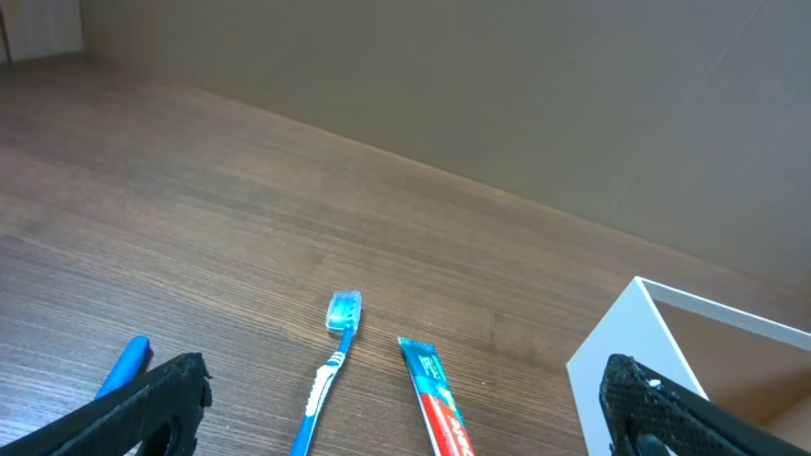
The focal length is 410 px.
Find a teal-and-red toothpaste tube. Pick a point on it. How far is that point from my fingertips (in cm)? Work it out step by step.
Where the fingertips would meet: pixel (401, 374), depth ≈ 9.5 cm
Teal-and-red toothpaste tube: pixel (440, 405), depth ≈ 25.8 cm
Forward = object depth − fingertip depth = 25.8 − 9.5 = 16.3 cm
Right of the fingertips ≈ 2.3 cm
Down from the fingertips ≈ 7.8 cm
Distance = √(forward² + right² + down²) = √(16.3² + 2.3² + 7.8²) = 18.2 cm
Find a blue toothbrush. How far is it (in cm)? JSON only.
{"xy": [347, 299], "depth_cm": 31.5}
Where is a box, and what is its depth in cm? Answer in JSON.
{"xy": [733, 355], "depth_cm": 31.4}
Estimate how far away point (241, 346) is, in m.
0.272
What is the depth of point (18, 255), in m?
0.280
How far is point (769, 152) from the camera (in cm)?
52.0
